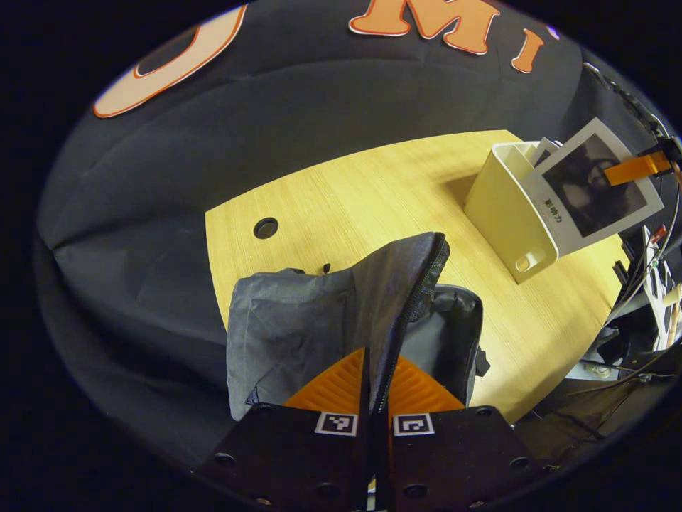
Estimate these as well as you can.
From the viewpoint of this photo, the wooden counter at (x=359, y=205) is 49.1 cm away.
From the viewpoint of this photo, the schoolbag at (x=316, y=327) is 34.3 cm away.
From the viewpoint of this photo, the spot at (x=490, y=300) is 36.0 cm away.
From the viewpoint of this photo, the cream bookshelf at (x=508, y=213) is 33.0 cm away.
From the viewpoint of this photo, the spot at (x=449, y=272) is 39.6 cm away.
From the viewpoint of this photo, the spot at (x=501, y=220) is 35.8 cm away.
